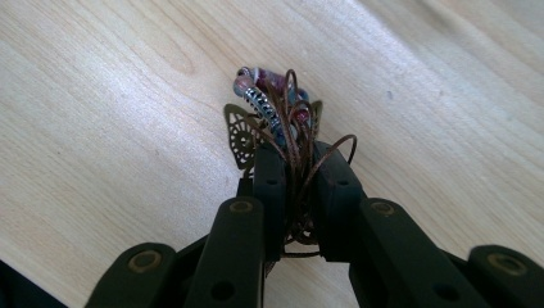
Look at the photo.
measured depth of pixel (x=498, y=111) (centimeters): 12
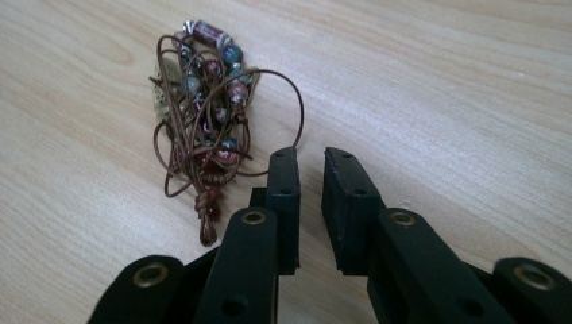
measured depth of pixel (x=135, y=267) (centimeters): 6
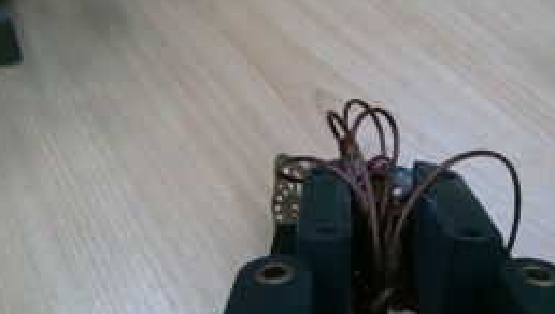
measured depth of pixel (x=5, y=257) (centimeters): 16
